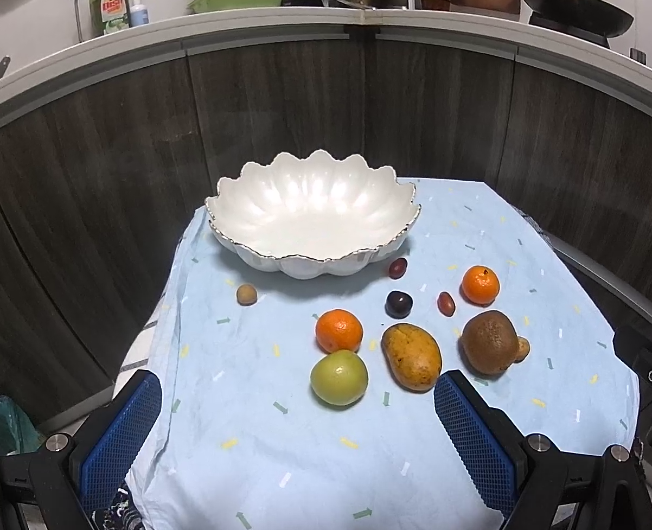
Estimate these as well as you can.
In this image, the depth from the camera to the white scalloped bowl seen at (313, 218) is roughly fifty centimetres.
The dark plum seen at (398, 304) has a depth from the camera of thirty-five centimetres.
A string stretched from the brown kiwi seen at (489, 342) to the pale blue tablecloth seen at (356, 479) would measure seventeen centimetres.
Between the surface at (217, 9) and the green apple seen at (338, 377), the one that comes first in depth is the green apple seen at (338, 377).
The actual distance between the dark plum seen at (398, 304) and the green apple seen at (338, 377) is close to twelve centimetres.
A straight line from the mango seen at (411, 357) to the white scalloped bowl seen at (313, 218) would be twenty-nine centimetres long.
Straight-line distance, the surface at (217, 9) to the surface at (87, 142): sixty centimetres.
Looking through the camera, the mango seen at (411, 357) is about twenty-eight centimetres away.
